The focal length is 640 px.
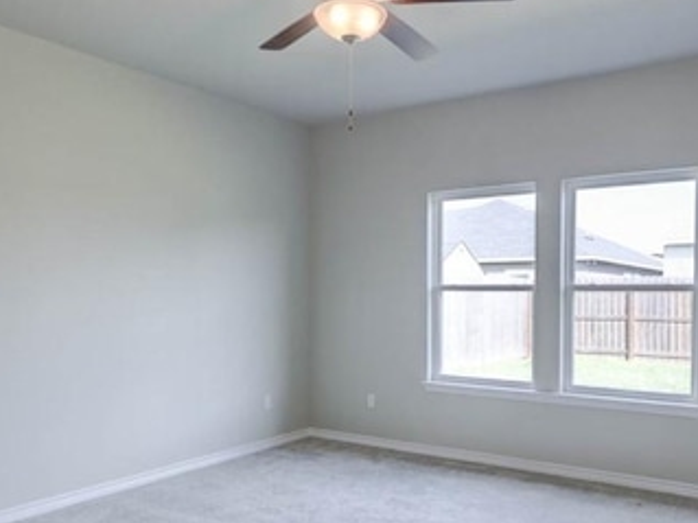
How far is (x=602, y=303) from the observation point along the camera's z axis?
4345 millimetres

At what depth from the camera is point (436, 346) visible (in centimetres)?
512

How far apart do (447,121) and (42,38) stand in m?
2.76

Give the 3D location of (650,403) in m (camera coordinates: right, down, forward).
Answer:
(1.98, 0.93, 4.01)

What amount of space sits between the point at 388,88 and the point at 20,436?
3283mm

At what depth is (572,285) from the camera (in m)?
4.48

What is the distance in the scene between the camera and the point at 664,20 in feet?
11.3

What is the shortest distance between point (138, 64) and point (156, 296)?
152 cm

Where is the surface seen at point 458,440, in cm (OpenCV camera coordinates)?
(86, 141, 488)

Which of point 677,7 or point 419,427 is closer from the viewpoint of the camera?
point 677,7

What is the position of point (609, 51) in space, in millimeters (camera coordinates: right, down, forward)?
(1594, -1267, 3915)

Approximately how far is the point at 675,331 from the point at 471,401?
155 cm

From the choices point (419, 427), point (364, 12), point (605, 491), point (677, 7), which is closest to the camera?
point (364, 12)

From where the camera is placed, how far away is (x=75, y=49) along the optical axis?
4140mm

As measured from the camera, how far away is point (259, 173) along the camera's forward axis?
5.35 meters

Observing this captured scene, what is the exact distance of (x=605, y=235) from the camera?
4.38m

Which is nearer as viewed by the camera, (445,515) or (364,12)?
(364,12)

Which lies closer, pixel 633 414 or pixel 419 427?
pixel 633 414

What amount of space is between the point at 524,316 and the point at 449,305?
647 millimetres

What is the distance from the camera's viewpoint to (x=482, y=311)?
4.96 m

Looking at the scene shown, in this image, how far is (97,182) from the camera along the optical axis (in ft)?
13.9

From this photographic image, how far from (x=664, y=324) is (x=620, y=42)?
5.87 ft

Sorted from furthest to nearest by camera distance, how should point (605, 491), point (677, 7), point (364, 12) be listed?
1. point (605, 491)
2. point (677, 7)
3. point (364, 12)
